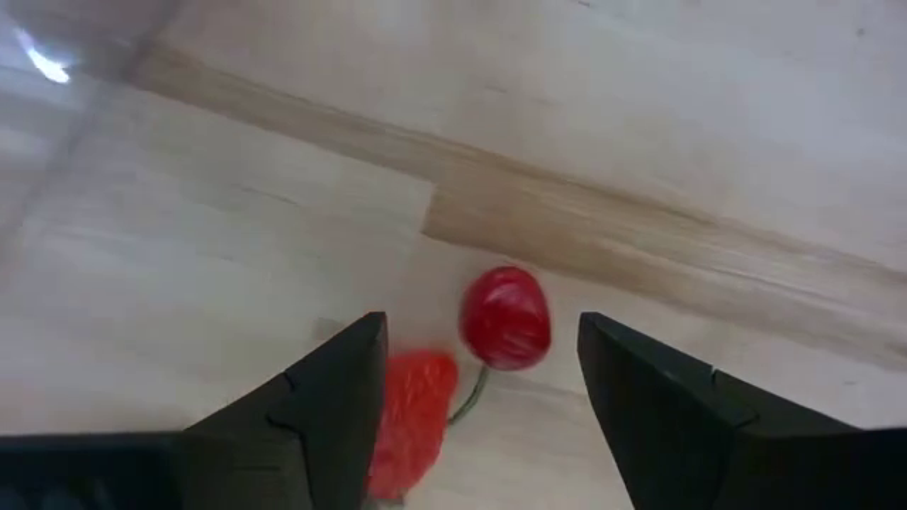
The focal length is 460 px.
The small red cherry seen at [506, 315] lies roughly 5 mm from the fingertips.
